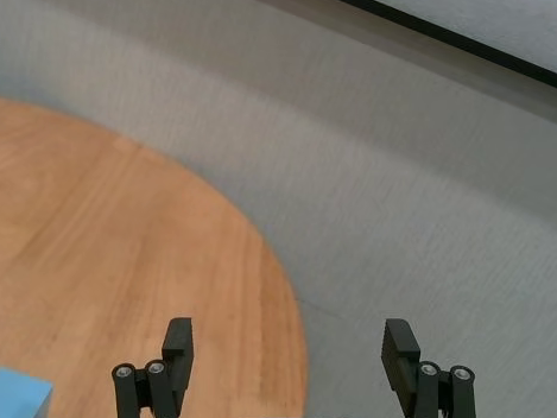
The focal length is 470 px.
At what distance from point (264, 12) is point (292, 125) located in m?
0.124

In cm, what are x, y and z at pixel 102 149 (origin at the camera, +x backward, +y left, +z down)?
(-53.9, 20.6, -7.0)

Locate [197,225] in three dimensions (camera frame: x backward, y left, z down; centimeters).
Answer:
(-47.2, 8.2, 1.6)

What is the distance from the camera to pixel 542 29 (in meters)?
0.431

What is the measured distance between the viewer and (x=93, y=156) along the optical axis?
1.696 feet

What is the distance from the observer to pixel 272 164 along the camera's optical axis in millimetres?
561

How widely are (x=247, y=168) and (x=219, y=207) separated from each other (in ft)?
0.249

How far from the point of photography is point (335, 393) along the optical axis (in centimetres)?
67.2

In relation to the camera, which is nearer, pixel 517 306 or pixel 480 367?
pixel 517 306

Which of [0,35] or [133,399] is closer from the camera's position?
[133,399]

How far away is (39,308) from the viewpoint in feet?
1.025

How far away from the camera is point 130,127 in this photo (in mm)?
584

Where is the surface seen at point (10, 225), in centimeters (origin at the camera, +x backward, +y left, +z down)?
(-37.2, 22.0, 1.3)

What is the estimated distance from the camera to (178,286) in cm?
38.2

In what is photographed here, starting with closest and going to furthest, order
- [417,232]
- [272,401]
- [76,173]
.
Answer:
[272,401]
[76,173]
[417,232]

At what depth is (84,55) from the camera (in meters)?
0.558

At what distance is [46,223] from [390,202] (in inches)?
14.23

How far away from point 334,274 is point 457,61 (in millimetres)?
285

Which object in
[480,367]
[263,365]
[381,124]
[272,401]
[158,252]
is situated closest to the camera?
[272,401]

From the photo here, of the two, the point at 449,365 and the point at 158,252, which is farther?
the point at 449,365

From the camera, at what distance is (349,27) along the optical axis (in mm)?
483

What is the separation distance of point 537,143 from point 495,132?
4.2 centimetres

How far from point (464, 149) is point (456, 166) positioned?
0.021 meters
